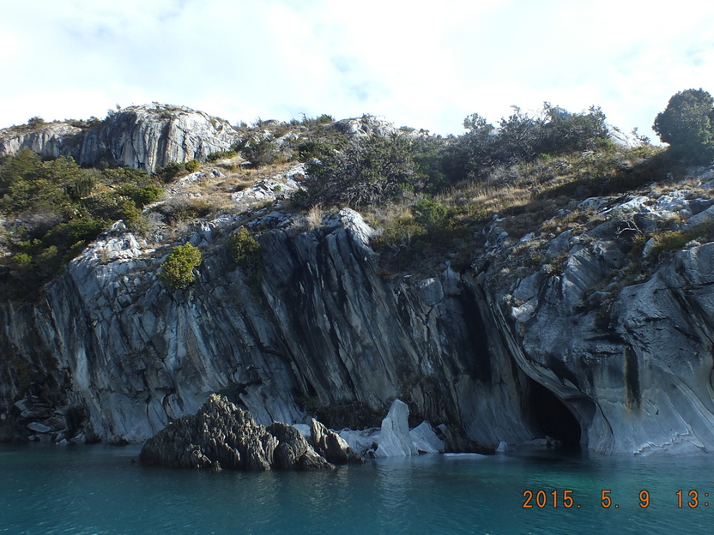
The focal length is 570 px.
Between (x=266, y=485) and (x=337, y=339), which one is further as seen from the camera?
(x=337, y=339)

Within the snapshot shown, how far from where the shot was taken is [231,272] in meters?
35.6

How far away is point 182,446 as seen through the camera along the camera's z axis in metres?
26.1

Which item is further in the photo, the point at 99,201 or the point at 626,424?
the point at 99,201

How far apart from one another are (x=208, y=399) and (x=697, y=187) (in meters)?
24.5

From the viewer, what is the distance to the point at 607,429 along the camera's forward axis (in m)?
23.5

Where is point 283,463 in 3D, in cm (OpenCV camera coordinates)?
(-309, 830, 2449)

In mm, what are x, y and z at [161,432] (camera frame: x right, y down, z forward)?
(-9183, 7780, 27480)

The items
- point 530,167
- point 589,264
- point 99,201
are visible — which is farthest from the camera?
point 99,201

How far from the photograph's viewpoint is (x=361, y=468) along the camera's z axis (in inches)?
953

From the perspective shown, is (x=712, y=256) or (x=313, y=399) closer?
(x=712, y=256)

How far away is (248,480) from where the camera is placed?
2228 cm

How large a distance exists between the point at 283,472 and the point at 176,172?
43211mm

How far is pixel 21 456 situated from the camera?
106 ft

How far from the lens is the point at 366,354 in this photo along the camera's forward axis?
31226mm

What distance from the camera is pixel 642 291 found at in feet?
72.0

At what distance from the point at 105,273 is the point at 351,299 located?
1685 centimetres

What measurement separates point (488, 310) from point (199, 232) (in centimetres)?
2070

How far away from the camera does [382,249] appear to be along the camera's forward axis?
31.4 m

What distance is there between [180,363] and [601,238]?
24.9 meters

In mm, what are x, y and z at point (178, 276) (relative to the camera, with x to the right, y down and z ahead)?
(-10722, 534, 34981)

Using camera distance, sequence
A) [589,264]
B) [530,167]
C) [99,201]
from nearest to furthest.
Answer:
[589,264]
[530,167]
[99,201]

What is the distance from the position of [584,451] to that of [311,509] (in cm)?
1362
